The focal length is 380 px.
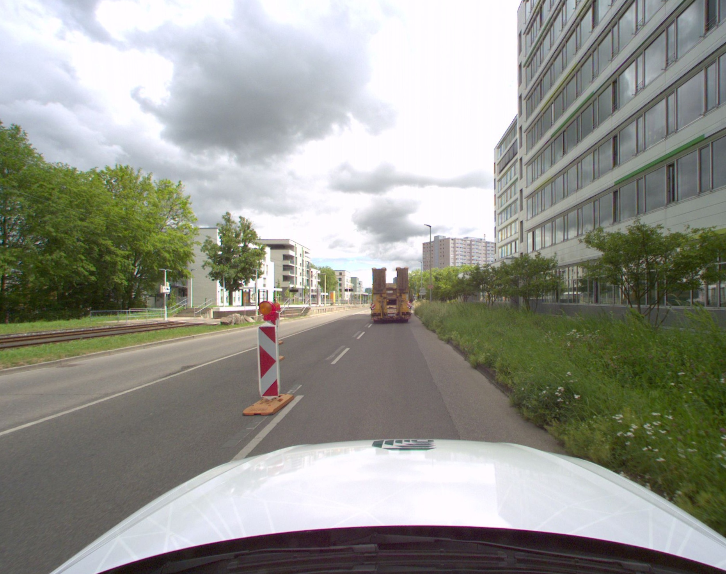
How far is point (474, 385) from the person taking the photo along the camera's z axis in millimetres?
6392

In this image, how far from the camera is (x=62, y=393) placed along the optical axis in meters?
7.14

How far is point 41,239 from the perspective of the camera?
39802mm

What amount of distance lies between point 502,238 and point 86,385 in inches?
2807

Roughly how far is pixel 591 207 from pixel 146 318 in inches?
1436

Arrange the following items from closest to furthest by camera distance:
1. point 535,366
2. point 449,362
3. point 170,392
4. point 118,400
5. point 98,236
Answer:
point 535,366
point 118,400
point 170,392
point 449,362
point 98,236

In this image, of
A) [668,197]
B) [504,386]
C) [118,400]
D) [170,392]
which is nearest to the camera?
[504,386]

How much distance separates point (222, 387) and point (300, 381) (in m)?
1.36

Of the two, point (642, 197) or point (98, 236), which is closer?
point (642, 197)

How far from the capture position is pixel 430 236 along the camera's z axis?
115ft

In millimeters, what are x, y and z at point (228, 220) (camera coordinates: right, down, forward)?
(-18504, -9236, 55747)

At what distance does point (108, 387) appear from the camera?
763cm

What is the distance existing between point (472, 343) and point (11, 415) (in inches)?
327

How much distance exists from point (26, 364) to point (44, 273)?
34147 mm

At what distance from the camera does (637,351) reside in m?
4.81

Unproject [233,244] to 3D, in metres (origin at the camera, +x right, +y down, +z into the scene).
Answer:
(-17.63, -5.79, 55.10)

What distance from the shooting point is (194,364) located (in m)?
9.93

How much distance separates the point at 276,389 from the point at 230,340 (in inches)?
447

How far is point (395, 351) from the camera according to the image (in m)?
11.0

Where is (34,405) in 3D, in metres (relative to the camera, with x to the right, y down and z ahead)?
(-5.03, 1.82, 6.34)

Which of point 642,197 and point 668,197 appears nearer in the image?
point 668,197

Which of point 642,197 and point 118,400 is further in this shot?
point 642,197

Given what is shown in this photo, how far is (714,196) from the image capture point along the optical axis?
1425cm
